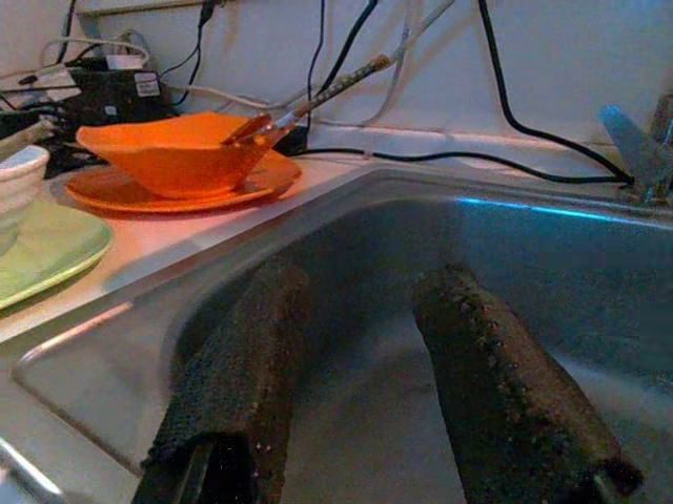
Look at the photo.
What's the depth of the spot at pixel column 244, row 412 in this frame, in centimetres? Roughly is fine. 6 centimetres
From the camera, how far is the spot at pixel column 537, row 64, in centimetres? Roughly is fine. 41 centimetres
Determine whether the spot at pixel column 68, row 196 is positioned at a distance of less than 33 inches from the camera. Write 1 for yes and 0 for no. 1
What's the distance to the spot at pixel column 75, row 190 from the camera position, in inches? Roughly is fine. 15 inches
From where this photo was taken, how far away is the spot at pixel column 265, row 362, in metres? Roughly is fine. 0.07 metres
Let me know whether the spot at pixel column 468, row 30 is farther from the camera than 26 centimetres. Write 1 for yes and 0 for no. 1
